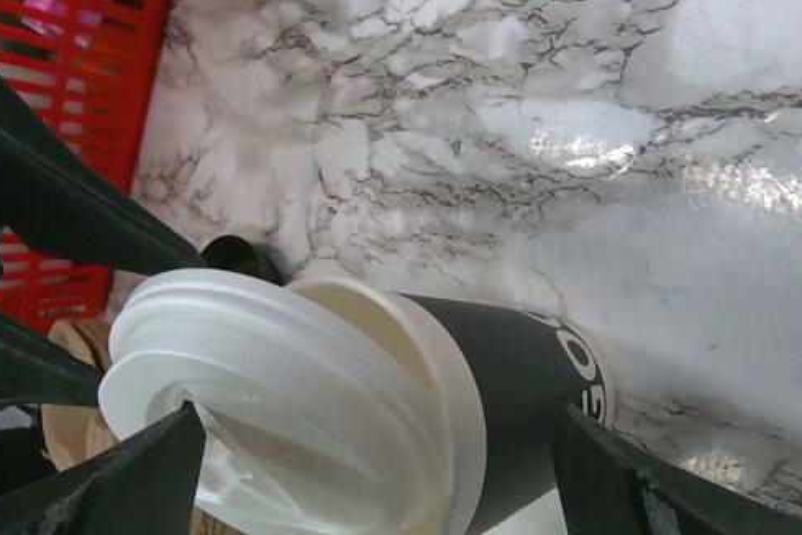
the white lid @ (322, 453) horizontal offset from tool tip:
Left: 0.01 m.
